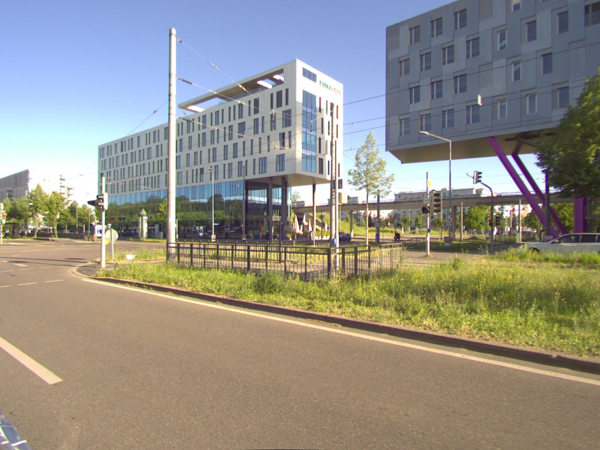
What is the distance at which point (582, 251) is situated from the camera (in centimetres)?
1777

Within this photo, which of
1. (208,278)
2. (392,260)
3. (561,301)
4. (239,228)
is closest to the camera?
(561,301)

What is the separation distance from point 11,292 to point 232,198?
60.9 meters

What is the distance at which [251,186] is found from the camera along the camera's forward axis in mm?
68691

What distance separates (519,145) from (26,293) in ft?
171

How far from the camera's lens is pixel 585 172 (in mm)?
26585

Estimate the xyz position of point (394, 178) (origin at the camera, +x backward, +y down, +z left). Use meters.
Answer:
(-22.19, -2.65, -5.53)

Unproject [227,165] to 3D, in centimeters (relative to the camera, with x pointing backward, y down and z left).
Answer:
(-7000, -1090, 1362)

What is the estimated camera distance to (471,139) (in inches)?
1714

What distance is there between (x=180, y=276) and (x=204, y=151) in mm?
68146

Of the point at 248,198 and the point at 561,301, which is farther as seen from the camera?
the point at 248,198

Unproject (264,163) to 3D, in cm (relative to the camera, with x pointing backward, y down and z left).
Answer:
(-6410, -1026, 623)

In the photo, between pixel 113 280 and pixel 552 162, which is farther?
pixel 552 162

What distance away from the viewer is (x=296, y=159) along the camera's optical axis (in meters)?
59.9

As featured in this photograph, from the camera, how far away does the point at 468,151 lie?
5018 cm

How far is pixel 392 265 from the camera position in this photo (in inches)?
459

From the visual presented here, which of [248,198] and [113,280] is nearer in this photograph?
[113,280]

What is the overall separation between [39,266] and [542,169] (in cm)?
3293

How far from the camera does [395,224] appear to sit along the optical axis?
4612 cm

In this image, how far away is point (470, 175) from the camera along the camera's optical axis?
86.6 feet

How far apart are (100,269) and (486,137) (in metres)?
41.9

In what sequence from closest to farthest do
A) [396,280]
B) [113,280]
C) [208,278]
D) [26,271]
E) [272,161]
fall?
[396,280]
[208,278]
[113,280]
[26,271]
[272,161]

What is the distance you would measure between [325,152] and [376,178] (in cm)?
4572
